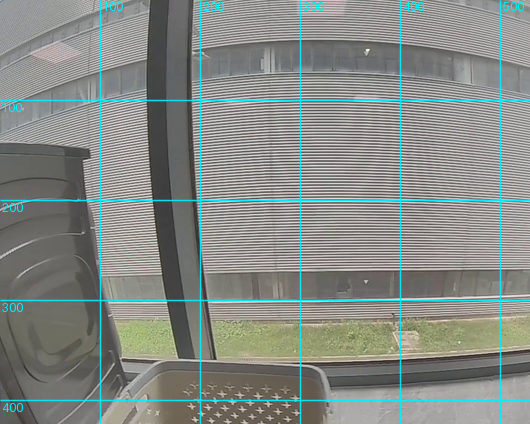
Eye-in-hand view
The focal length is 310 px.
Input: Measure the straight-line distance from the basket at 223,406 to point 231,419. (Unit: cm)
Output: 3.8 cm
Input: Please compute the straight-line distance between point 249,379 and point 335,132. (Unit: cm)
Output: 74.1 cm
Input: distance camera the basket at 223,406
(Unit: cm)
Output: 56.7 cm
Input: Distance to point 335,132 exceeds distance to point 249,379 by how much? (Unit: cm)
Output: 38.6 cm
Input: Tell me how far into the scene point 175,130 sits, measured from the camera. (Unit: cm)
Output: 90.6 cm
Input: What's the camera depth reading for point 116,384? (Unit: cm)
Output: 74.7 cm
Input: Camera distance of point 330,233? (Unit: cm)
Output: 96.6 cm
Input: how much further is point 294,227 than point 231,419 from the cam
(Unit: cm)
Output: 41.5 cm
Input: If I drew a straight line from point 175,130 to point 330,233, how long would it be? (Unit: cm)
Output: 56.6 cm
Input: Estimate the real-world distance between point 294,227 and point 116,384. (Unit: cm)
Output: 71.8 cm
